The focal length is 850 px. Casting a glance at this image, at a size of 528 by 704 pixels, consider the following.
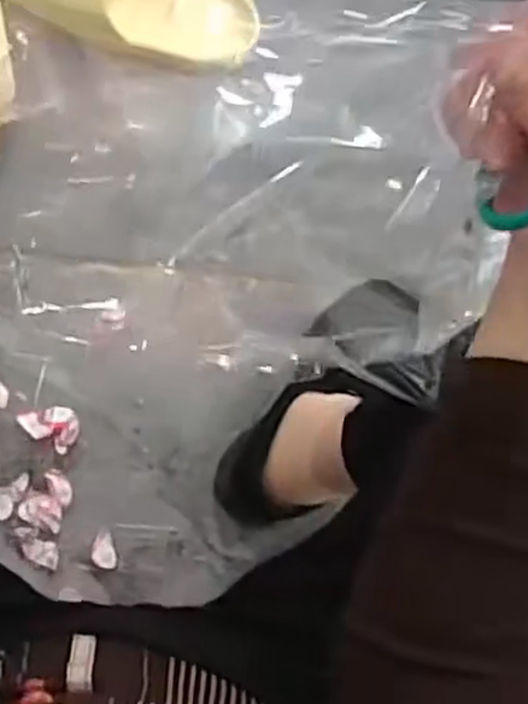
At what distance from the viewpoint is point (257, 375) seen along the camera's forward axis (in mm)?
772

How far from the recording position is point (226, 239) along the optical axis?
0.788 m

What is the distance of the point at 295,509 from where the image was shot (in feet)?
2.191

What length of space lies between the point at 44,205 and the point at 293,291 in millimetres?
241

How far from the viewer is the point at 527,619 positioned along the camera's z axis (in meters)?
0.337

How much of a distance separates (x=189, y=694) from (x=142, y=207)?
499 mm

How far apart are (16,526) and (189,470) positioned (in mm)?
162

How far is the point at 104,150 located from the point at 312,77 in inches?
7.91

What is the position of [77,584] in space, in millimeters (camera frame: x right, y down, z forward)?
(-166, 205, 732)

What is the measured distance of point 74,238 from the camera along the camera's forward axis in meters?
0.764

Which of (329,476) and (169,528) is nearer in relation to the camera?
(329,476)

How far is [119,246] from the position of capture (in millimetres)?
776

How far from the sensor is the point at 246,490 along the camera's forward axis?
0.707 meters

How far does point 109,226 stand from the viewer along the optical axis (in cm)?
77.3

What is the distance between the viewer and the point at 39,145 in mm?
747

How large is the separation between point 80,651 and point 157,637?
4.6cm

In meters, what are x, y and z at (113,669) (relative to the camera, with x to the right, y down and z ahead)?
(-0.071, 0.147, 0.385)

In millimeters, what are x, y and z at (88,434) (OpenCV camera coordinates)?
(-160, 74, 746)

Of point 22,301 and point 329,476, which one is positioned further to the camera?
point 22,301

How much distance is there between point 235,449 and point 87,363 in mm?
153
